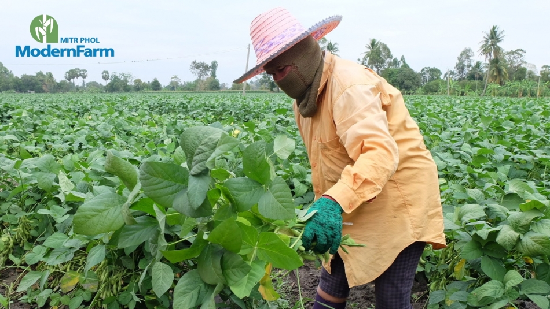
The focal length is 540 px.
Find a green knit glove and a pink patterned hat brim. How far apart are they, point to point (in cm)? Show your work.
Green knit glove: pixel (323, 226), depth: about 157.9 cm
Pink patterned hat brim: pixel (276, 52), depth: about 180.1 cm
Gap in the image plane: about 56.9 cm
Depth gap = 180.1 - 157.9 = 22.2 cm
Total distance = sqrt(gap in the image plane^2 + depth gap^2) = sqrt(56.9^2 + 22.2^2) = 61.1 cm
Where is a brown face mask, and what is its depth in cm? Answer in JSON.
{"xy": [300, 74], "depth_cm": 185.4}
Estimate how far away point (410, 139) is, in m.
1.860
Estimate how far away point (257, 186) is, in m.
1.519
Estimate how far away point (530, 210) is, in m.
1.894
